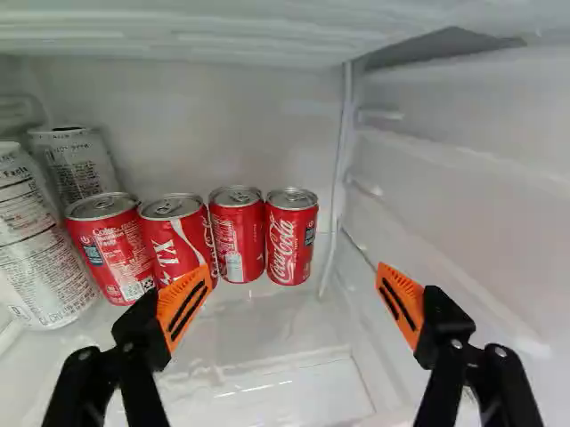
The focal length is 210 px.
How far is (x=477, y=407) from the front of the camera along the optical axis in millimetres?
154

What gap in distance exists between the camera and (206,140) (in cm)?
27.0

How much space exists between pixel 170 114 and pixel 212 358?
14.09 inches

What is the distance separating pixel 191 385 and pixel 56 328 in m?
0.199

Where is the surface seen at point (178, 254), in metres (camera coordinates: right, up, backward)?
(-0.103, -0.029, -0.190)

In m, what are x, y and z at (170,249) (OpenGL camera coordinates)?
(-0.107, -0.024, -0.185)

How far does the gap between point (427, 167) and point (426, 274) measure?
0.099 meters

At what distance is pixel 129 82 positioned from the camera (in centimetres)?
22.7

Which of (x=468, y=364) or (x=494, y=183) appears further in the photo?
(x=494, y=183)

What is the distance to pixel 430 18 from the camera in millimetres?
90

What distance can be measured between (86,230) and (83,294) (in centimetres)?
7.4

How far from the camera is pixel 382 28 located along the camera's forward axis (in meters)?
0.107

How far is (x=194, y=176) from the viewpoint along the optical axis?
11.30 inches

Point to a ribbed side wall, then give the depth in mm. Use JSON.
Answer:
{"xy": [472, 196], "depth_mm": 152}

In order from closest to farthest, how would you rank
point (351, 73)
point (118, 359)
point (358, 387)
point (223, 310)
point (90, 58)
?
point (118, 359) < point (90, 58) < point (351, 73) < point (358, 387) < point (223, 310)

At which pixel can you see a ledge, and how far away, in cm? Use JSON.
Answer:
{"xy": [223, 27], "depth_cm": 11.5}

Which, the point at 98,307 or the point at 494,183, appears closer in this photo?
the point at 494,183

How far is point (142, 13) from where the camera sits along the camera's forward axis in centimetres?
9.6

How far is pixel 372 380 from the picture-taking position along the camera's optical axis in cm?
29.6
